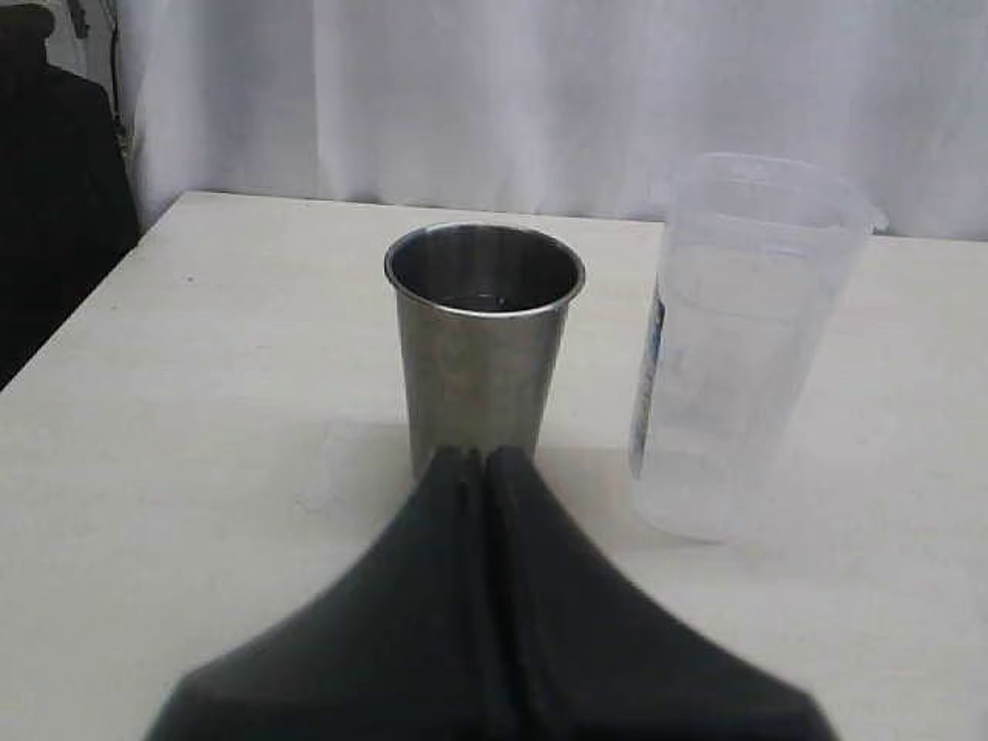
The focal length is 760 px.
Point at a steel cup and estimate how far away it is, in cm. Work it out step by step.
Position in the image: (480, 348)
Edge pixels: (401, 354), (563, 331)
Size in pixels = √((563 − 401)² + (354 − 331)²) = 164 px
Physical size ≈ 7.3 cm
Depth = focal length × physical size / size in pixels = 760 × 7.3 / 164 = 33.8 cm
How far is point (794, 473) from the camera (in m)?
0.406
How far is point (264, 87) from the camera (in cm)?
61.7
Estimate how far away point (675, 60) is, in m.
0.613
